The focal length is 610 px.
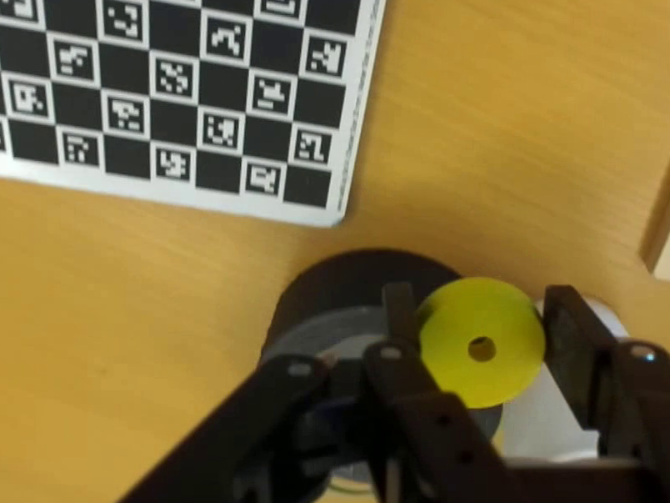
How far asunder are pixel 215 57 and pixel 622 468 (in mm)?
211

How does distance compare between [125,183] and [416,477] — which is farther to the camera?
[125,183]

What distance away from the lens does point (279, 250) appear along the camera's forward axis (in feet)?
1.013

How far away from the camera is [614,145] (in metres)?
0.256

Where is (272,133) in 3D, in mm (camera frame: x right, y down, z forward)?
(-27, -51, 263)

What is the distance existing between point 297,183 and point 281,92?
0.042 m

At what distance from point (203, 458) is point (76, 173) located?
0.218 metres

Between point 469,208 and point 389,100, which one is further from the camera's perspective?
point 469,208

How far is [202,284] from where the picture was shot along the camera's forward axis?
327 mm

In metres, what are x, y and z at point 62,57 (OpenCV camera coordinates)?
(-0.109, -0.078, 0.251)

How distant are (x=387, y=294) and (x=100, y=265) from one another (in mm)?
220

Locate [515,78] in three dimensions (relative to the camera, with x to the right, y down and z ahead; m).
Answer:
(0.074, -0.071, 0.246)

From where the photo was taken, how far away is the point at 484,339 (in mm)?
168

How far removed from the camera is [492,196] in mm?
277

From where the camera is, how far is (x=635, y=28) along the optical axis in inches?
9.02

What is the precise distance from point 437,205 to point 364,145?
45 millimetres

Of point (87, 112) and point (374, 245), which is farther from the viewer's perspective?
point (374, 245)

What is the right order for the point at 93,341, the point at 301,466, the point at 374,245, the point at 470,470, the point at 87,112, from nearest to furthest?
1. the point at 470,470
2. the point at 301,466
3. the point at 87,112
4. the point at 374,245
5. the point at 93,341

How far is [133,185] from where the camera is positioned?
0.282 meters

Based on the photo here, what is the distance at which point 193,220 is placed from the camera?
12.01 inches

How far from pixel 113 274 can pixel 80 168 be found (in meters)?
0.072

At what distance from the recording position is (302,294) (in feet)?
0.954

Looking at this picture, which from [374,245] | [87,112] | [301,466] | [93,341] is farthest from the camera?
[93,341]
